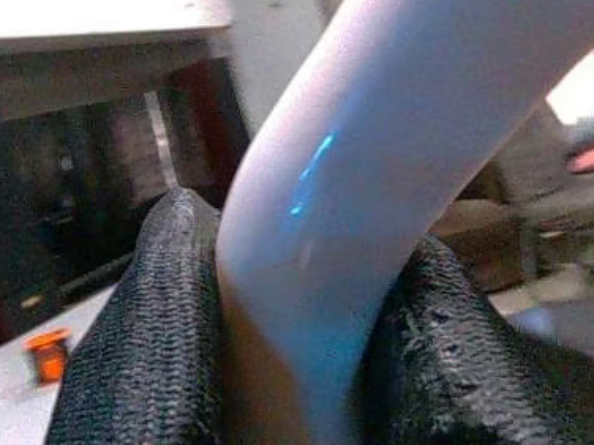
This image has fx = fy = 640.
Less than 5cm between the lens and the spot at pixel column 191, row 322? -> No.
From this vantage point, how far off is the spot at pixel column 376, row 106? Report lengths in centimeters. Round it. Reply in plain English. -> The spot at pixel column 376, row 106 sits 7cm from the camera.
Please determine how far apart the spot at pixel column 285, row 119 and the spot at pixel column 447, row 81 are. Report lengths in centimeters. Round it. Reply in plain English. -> The Euclidean distance from the spot at pixel column 285, row 119 to the spot at pixel column 447, row 81 measures 2cm.
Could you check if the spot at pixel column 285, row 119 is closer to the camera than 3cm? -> No.
